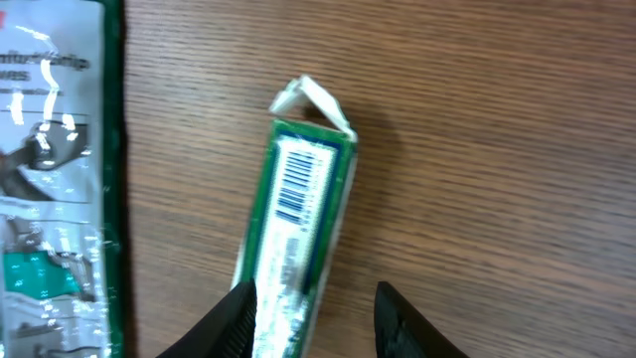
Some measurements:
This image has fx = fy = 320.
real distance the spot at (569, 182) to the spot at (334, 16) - 10.8 cm
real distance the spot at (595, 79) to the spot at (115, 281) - 21.3 cm
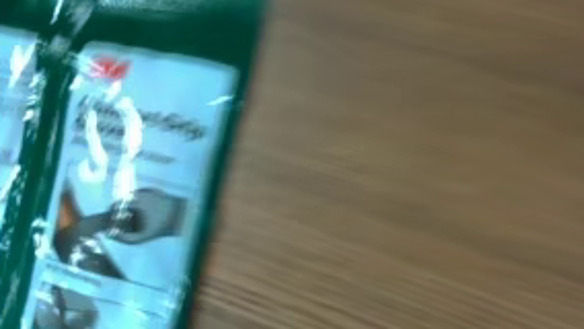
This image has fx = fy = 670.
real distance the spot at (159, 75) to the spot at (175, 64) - 0.7 cm
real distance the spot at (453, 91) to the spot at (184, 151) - 9.9 cm
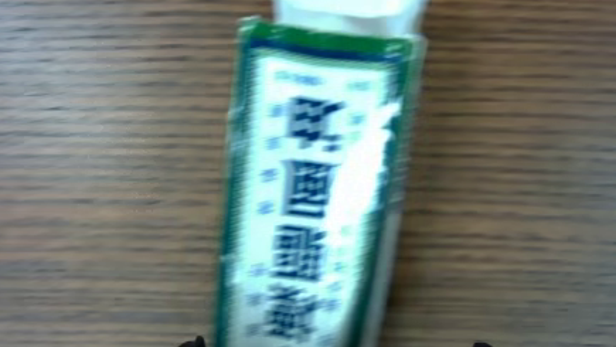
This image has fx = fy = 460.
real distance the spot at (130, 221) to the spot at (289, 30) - 6.3 cm
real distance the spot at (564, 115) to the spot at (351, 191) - 6.0 cm
